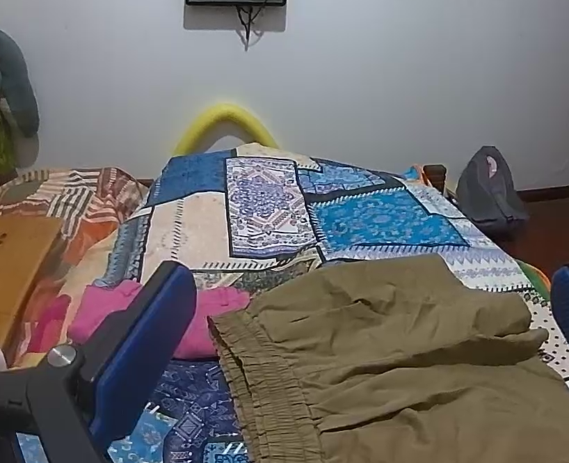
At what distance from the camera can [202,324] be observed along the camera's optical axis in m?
0.58

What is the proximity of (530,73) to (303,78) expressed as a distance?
3.821 ft

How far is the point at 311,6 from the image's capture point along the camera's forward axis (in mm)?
1559

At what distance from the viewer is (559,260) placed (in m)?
1.62

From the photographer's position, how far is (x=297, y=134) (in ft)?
5.97

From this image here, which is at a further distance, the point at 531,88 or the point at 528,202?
the point at 528,202

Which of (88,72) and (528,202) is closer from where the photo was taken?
(88,72)

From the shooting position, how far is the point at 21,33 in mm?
1471

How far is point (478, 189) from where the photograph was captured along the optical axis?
1.78m

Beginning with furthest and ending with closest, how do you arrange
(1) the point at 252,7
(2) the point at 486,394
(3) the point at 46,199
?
(1) the point at 252,7 → (3) the point at 46,199 → (2) the point at 486,394

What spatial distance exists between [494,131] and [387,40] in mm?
756

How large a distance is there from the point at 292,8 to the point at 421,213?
3.787ft

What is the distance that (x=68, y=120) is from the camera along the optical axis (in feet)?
5.51

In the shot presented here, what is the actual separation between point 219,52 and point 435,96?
3.257ft

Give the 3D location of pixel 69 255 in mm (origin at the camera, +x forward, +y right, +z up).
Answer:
(971, -535, -82)

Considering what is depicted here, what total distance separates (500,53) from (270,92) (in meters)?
1.12

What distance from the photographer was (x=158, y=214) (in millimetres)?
896

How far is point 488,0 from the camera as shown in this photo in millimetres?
1587

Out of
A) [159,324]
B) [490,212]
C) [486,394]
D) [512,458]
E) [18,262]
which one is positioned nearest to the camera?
[159,324]

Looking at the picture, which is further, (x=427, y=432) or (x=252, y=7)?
(x=252, y=7)

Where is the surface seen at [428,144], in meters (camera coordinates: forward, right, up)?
(1.909, 0.676, 0.405)

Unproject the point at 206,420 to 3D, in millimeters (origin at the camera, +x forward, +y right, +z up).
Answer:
(414, -88, -199)

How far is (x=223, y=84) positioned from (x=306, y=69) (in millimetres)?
353
